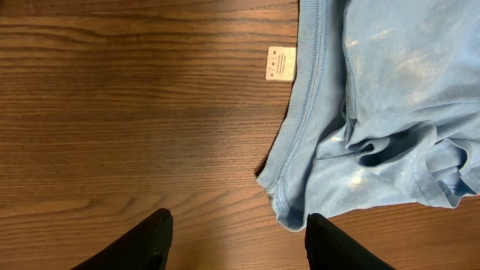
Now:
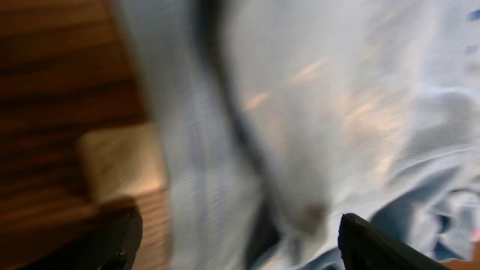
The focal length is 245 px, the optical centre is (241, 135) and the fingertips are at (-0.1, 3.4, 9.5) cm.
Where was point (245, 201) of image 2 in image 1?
[330, 101]
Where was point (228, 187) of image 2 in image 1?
[322, 91]
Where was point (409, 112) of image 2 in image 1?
[444, 68]
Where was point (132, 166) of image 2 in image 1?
[282, 66]
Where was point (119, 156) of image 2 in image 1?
[280, 60]
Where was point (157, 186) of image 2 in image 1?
[291, 80]
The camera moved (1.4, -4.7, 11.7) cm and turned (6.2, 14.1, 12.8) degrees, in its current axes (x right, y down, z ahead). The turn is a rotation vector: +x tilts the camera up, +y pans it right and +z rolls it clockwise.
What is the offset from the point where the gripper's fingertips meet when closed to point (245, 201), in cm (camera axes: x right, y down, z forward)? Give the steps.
Same point in image 1: (330, 101)
Lens distortion: small
Without the rotation = (330, 101) rotated by (-6.2, -14.1, -12.8) degrees = (260, 118)
Shift in y = 118 - 201 = -83 px
Pixels from centre = 118 - 135 = -17 px
Depth = (focal length × move down - pixels from centre × move ahead) / shift = (245 × (-4.7) - (-17) × 11.7) / (-83) = (-1151.5 - (-198.9)) / (-83) = -952.6 / (-83) = 11.5 cm
Right of the camera = (x - centre x) × depth / focal length = (245 - 241) × 11.5 / 245 = 0.2 cm
Down from the camera = (y - centre y) × depth / focal length = (201 - 135) × 11.5 / 245 = 3.1 cm
Offset = (right, down, depth) - fingertips = (0.2, 3.1, 11.5) - (-0.1, 3.4, 9.5) = (0.3, -0.3, 2.0) cm
If I closed now, would that point be between the fingertips? no
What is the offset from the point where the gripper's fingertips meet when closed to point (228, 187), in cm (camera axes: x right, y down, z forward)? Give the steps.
Same point in image 1: (322, 91)
Lens distortion: small
Without the rotation = (322, 91) rotated by (-6.2, -14.1, -12.8) degrees = (251, 110)
Shift in y = 110 - 187 = -77 px
Pixels from centre = 110 - 135 = -25 px
Depth = (focal length × move down - pixels from centre × move ahead) / shift = (245 × (-4.7) - (-25) × 11.7) / (-77) = (-1151.5 - (-292.5)) / (-77) = -859 / (-77) = 11.2 cm
Right of the camera = (x - centre x) × depth / focal length = (228 - 241) × 11.2 / 245 = -0.6 cm
Down from the camera = (y - centre y) × depth / focal length = (187 - 135) × 11.2 / 245 = 2.4 cm
Offset = (right, down, depth) - fingertips = (-0.6, 2.4, 11.2) - (-0.1, 3.4, 9.5) = (-0.5, -1.0, 1.7) cm
If I closed now, would that point be between the fingertips? no
